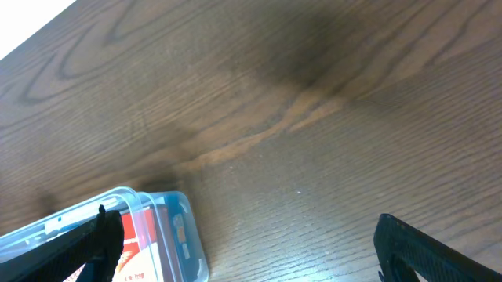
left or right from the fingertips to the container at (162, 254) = left
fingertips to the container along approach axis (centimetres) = 11
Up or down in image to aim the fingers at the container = down
